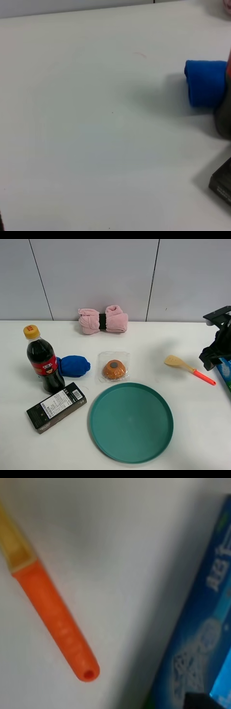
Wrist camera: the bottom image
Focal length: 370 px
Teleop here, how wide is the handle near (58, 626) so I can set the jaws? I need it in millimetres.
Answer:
roughly 14 mm
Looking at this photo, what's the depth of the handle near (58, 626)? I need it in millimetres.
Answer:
The depth is 193 mm.
